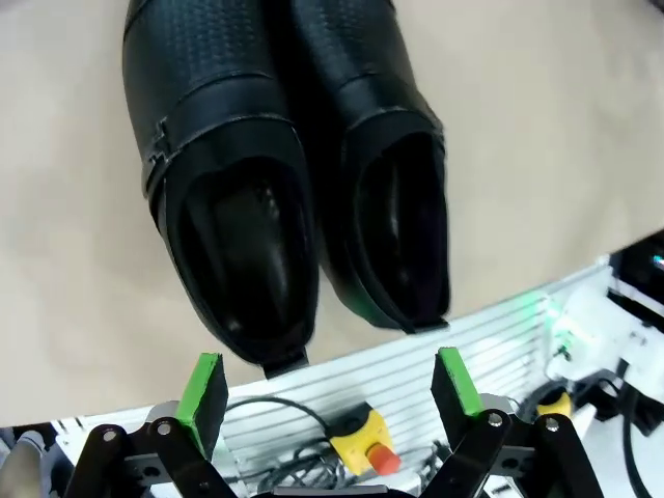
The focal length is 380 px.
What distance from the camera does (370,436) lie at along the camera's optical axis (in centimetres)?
48.4

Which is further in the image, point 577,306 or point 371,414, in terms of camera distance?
point 577,306

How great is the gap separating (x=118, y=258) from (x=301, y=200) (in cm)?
14.6

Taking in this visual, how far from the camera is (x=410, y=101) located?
0.535ft

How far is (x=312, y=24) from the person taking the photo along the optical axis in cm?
16.8

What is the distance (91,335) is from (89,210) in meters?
0.093

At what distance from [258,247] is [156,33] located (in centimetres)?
12.1

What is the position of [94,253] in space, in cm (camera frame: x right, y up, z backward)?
(-15.8, 0.1, -21.7)

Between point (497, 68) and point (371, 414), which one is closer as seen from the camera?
point (497, 68)

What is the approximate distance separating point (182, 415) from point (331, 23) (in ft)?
0.617

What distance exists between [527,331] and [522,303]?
0.242ft

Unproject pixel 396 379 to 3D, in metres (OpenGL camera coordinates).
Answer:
(0.098, -0.188, -0.541)

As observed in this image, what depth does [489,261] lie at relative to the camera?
34.0cm

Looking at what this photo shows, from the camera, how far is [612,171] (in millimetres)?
381

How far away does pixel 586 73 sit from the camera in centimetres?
31.6

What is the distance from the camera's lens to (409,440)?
1.995 ft

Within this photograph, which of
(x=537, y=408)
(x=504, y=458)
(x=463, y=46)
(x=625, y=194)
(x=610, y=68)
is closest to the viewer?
(x=504, y=458)

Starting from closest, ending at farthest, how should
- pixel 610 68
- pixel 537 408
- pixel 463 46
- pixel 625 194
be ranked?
1. pixel 463 46
2. pixel 610 68
3. pixel 625 194
4. pixel 537 408

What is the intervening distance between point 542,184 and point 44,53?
1.429 feet

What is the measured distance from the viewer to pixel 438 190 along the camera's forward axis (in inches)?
7.63

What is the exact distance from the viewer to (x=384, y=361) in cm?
52.0

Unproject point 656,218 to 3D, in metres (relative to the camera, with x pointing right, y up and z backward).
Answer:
(0.559, 0.062, -0.472)

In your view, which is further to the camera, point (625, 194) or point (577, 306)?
point (577, 306)
